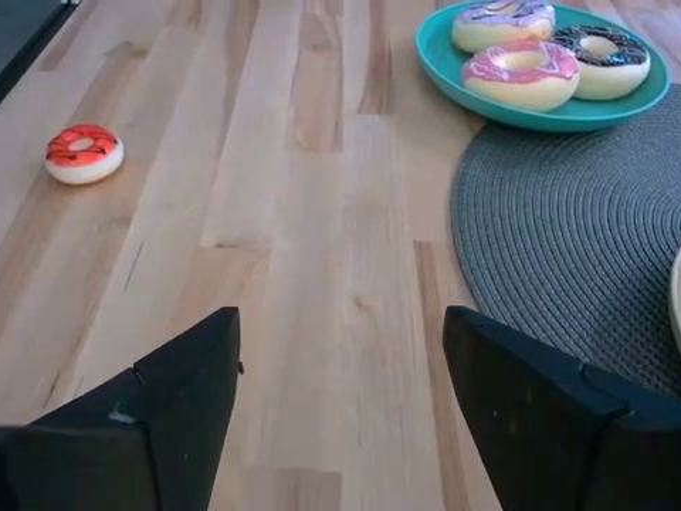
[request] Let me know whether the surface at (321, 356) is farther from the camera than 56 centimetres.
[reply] No
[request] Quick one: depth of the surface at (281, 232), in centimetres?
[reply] Approx. 28.7 centimetres
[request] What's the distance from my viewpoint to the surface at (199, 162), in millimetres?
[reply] Approx. 320 millimetres
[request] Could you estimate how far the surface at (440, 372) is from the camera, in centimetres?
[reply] Approx. 23.8 centimetres
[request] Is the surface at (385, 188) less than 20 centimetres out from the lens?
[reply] No
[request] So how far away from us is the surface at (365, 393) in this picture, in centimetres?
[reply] Approx. 22.7 centimetres
